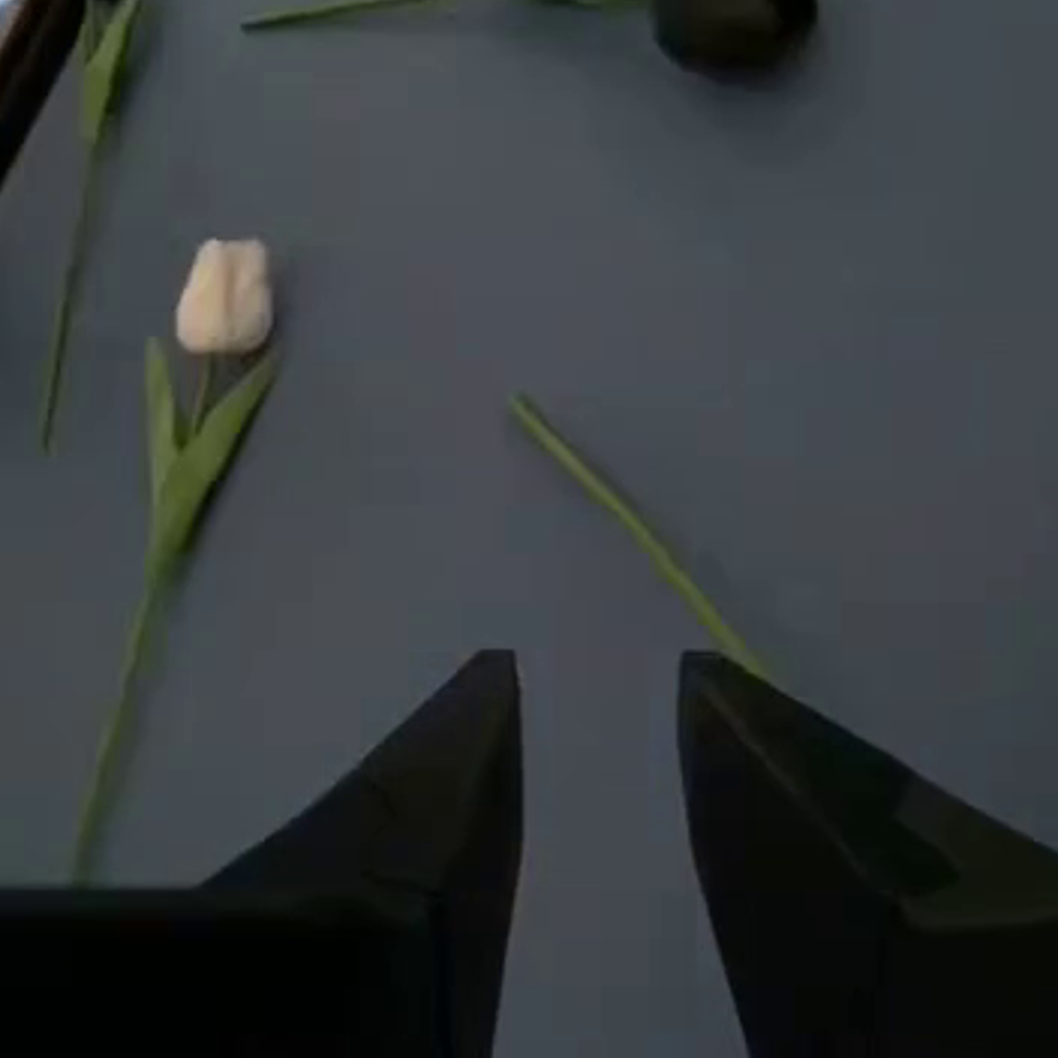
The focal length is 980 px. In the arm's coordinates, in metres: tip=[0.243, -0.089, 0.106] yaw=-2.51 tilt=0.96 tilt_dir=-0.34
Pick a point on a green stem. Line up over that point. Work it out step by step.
Green stem: pixel (542, 431)
Spot straight below the gripper: (926, 787)
Offset right in the picture ≈ -0.087 m
Offset up in the picture ≈ 0.102 m
Picture right, in the arm's axes = (cos(yaw), sin(yaw)) = (cos(-2.51), sin(-2.51)) = (-0.807, -0.590)
Picture up, in the arm's axes = (-sin(yaw), cos(yaw)) = (0.590, -0.807)
Move = offset right × picture right + offset up × picture up = -0.087 × (-0.807, -0.590) + 0.102 × (0.590, -0.807) = (0.130, -0.031) m
Goal = tip + move = (0.243, -0.089) + (0.130, -0.031) = (0.373, -0.120) m
Length of the move = √(0.130² + (-0.031)²) = 0.134 m
Lined up before moving (within 0.02 m)? 0.134 ≥ 0.02, so no
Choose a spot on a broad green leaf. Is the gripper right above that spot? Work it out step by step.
Broad green leaf: pixel (199, 461)
Spot straight below the gripper: (926, 787)
Offset right in the picture ≈ -0.232 m
Offset up in the picture ≈ 0.130 m
Picture right, in the arm's axes = (cos(yaw), sin(yaw)) = (cos(-2.51), sin(-2.51)) = (-0.807, -0.590)
Picture up, in the arm's axes = (-sin(yaw), cos(yaw)) = (0.590, -0.807)
Move = offset right × picture right + offset up × picture up = -0.232 × (-0.807, -0.590) + 0.130 × (0.590, -0.807) = (0.264, 0.032) m
Goal = tip + move = (0.243, -0.089) + (0.264, 0.032) = (0.507, -0.057) m
Length of the move = √(0.264² + 0.032²) = 0.266 m
Lined up (within 0.02 m)? 0.266 ≥ 0.02, so no
